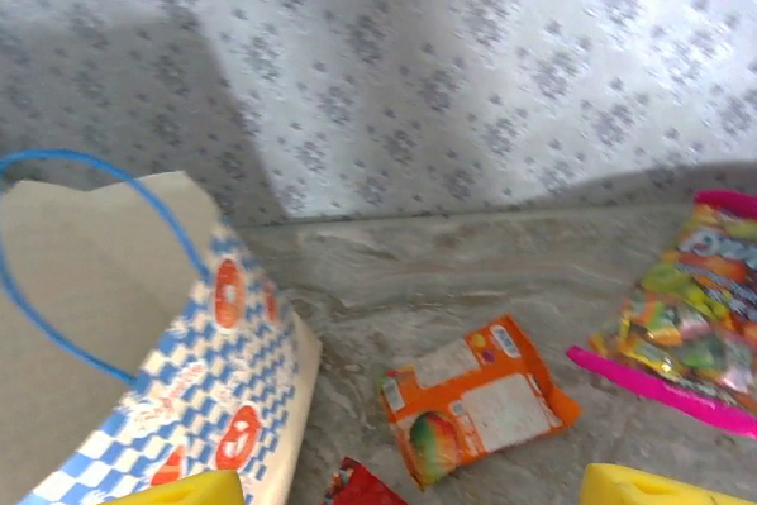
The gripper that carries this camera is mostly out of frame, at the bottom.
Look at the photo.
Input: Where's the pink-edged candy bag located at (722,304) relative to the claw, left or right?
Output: right
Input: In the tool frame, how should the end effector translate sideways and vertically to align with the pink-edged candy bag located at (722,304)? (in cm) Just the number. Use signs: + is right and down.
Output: [26.9, 10.6]
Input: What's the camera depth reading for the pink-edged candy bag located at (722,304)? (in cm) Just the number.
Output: 41.8
